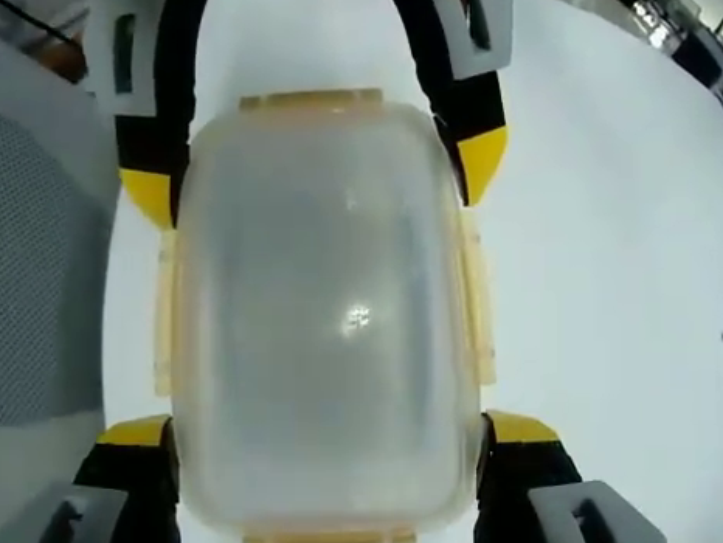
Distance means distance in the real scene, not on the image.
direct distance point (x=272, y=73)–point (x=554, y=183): 23 cm
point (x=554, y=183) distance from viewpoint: 20 cm
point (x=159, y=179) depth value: 10 cm
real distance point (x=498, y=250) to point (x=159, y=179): 18 cm
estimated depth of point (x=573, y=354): 18 cm
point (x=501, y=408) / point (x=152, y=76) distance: 22 cm
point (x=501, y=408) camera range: 17 cm
